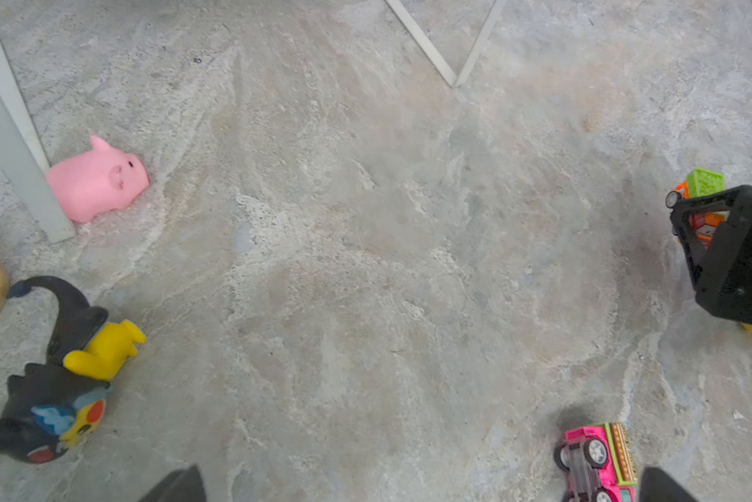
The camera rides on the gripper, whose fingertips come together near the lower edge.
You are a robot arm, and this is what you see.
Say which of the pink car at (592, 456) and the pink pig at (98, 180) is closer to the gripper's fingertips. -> pink car
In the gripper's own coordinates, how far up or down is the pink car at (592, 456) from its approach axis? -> down 0.123 m
